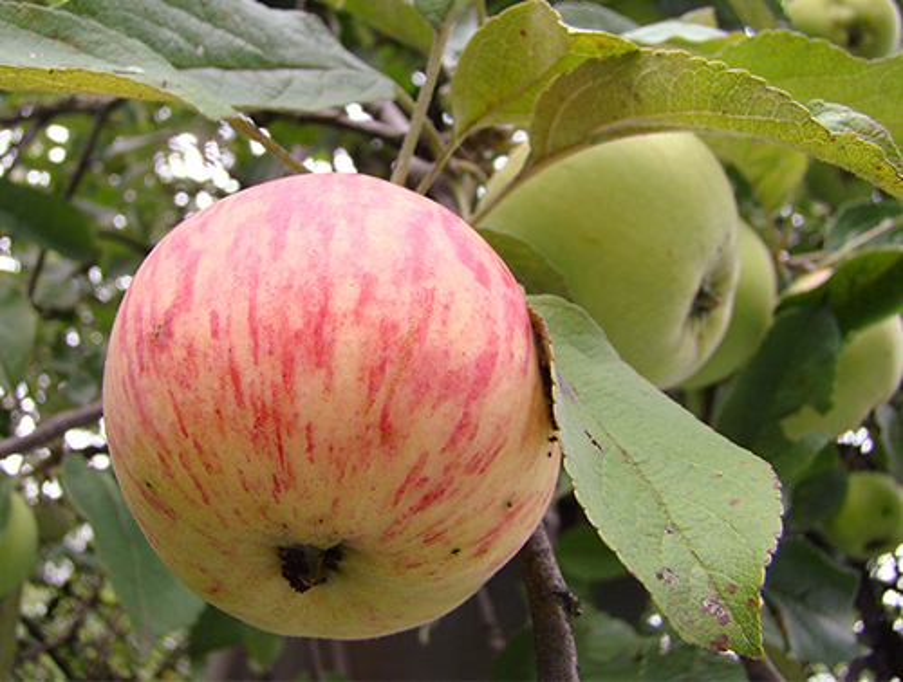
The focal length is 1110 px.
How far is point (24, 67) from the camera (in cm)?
17.6
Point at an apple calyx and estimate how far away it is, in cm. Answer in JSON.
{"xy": [307, 565], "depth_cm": 17.5}
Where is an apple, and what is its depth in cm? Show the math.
Pixel: (331, 408)
Edge pixels: (219, 202), (439, 614)
Size in pixels = √((439 - 219)² + (614 - 202)²) = 467 px
True size ≈ 7.0 cm
Depth = focal length × true size / size in pixels = 1110 × 7.0 / 467 = 16.6 cm
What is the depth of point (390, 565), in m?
0.17
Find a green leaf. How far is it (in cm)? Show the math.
Pixel: (663, 488)
Edge pixels: (537, 296), (761, 650)
Size in pixels = √((761 - 537)² + (650 - 296)²) = 419 px
True size ≈ 6.5 cm
Depth = focal length × true size / size in pixels = 1110 × 6.5 / 419 = 17.2 cm
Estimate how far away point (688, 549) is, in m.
0.16
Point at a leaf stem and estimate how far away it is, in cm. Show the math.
Pixel: (423, 101)
Edge pixels: (398, 183), (448, 18)
Size in pixels = √((448 - 398)² + (183 - 18)²) = 172 px
True size ≈ 3.4 cm
Depth = focal length × true size / size in pixels = 1110 × 3.4 / 172 = 21.9 cm
